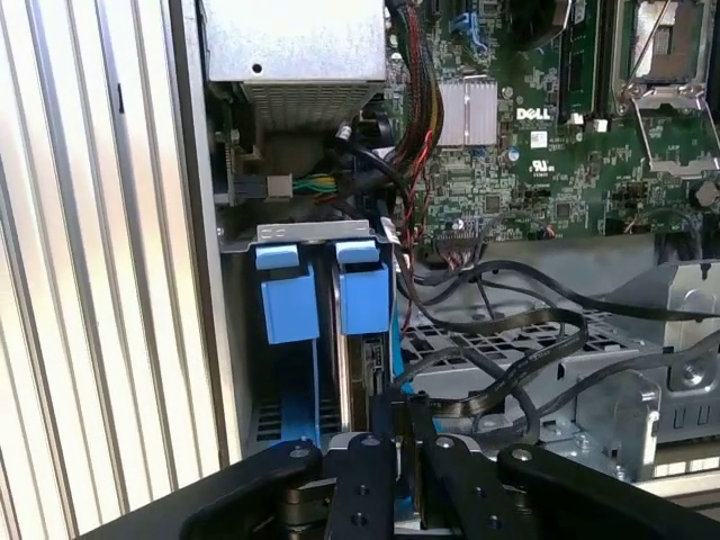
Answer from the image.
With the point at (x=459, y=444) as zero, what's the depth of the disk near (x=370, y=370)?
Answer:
Approximately 8.7 cm.
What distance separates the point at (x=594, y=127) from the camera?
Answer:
Approximately 32.1 cm.
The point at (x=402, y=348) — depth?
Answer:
Approximately 29.4 cm.
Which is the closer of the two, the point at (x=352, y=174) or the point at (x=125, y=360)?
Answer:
The point at (x=352, y=174).
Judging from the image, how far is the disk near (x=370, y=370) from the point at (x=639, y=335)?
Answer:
Approximately 21.0 cm.
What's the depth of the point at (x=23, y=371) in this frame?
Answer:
Approximately 30.2 cm.
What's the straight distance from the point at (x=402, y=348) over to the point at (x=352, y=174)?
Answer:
Approximately 11.7 cm.
